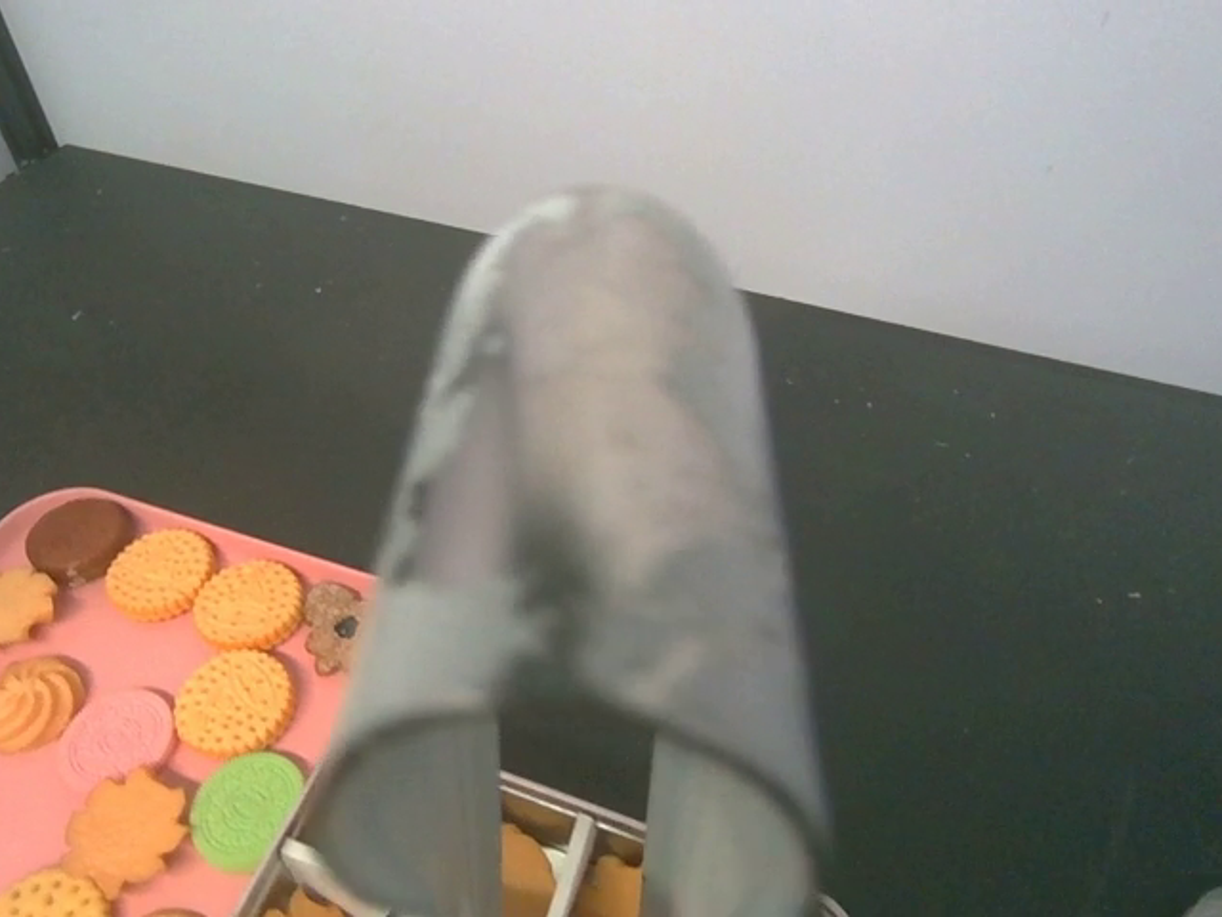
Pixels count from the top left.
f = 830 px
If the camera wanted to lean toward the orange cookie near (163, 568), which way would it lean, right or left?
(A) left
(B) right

A

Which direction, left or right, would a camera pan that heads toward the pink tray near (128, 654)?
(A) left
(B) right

A

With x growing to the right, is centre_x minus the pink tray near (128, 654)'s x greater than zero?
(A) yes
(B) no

A

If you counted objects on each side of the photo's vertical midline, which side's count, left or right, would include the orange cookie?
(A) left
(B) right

A

